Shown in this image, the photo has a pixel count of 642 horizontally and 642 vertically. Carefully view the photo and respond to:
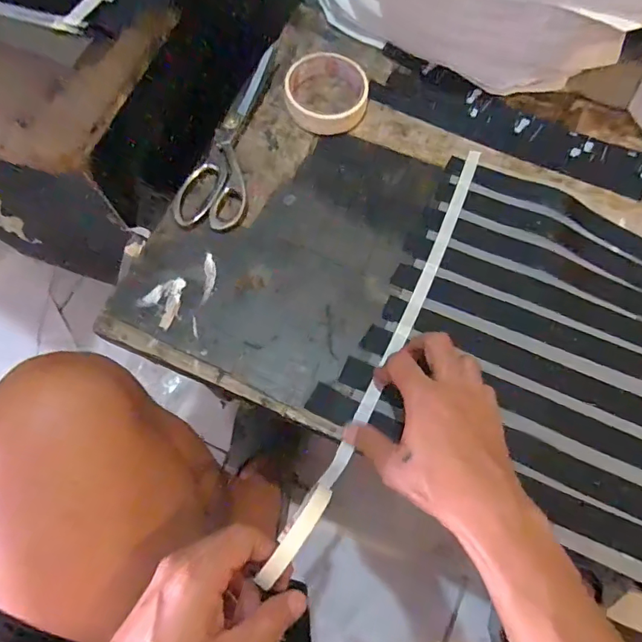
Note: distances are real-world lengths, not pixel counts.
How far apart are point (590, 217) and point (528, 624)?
1.250 ft

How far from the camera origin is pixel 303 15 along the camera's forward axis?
0.57 m

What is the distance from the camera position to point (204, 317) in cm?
43.4

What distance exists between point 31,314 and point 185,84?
0.53 m

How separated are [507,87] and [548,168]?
0.11m

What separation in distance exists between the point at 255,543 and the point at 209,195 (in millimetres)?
323

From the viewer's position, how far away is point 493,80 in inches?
20.91

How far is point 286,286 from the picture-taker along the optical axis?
1.437 feet

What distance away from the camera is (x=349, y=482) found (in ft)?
2.33

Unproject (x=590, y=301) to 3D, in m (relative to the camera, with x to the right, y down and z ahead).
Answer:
(0.254, -0.019, 0.449)

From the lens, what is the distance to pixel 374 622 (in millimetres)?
662

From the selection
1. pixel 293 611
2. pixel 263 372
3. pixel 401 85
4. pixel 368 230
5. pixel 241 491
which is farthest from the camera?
pixel 241 491

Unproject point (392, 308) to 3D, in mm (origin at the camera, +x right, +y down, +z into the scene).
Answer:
(66, -12, 439)

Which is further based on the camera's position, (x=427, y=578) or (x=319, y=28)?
(x=427, y=578)

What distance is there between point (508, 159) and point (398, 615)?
24.09 inches

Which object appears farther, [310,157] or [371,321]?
[310,157]

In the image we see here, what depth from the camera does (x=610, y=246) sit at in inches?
18.31

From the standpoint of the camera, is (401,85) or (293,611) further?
(401,85)

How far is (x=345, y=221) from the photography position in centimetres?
46.6

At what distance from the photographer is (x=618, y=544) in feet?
1.19

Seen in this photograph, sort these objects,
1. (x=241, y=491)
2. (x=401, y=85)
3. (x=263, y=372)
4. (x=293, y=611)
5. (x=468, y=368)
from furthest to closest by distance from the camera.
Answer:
(x=241, y=491), (x=401, y=85), (x=263, y=372), (x=468, y=368), (x=293, y=611)

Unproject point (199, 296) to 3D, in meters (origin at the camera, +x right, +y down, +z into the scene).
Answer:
(-0.114, -0.022, 0.441)

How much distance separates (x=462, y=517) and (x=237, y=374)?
0.694 feet
